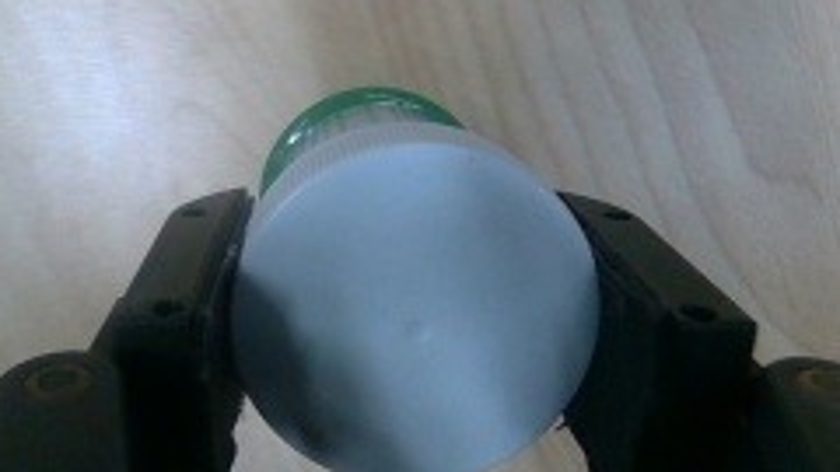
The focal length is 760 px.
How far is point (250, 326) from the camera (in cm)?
8.4
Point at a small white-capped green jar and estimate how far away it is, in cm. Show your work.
Position in the image: (418, 316)
Opposite edges: (247, 247), (594, 344)
Size in pixels = sqrt((594 - 247)**2 + (344 - 247)**2) = 360 px
Physical size ~ 4.0 cm
Distance = focal length * physical size / size in pixels = 760 * 4.0 / 360 = 8.4 cm
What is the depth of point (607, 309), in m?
0.084
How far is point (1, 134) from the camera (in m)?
0.173
